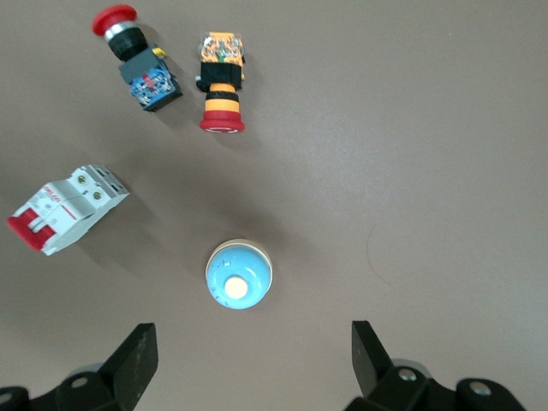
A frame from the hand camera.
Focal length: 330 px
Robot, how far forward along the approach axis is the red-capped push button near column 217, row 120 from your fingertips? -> 12 centimeters
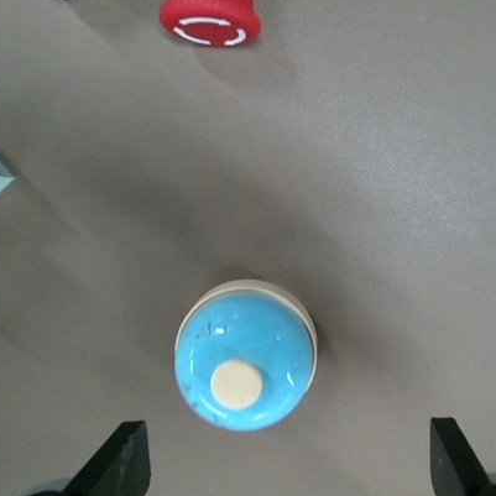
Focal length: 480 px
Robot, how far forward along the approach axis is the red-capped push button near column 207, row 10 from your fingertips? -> 2 centimeters
